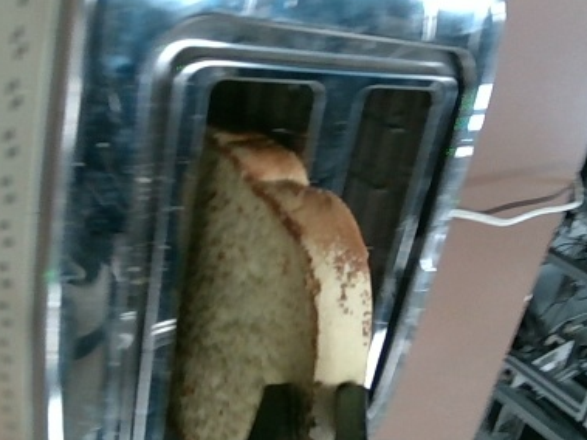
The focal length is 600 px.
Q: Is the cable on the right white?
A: Yes, it's white.
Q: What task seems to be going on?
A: The gripper is putting a slice of bread into a toaster or taking it out.
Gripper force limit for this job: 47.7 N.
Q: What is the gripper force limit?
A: 47.7 N
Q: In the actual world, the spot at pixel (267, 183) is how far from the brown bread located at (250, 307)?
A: Straight-line distance, the spot at pixel (267, 183) to the brown bread located at (250, 307): 3.5 centimetres.
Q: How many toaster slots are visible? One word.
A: Two
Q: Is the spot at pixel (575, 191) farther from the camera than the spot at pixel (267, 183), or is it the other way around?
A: Between the spot at pixel (267, 183) and the spot at pixel (575, 191), the one that lies farther from the camera is the spot at pixel (575, 191).
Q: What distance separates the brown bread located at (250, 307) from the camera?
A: In camera coordinates, the brown bread located at (250, 307) has a depth of 16.7 centimetres.
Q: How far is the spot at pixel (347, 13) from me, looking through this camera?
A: The spot at pixel (347, 13) sits 15.5 centimetres from the camera.
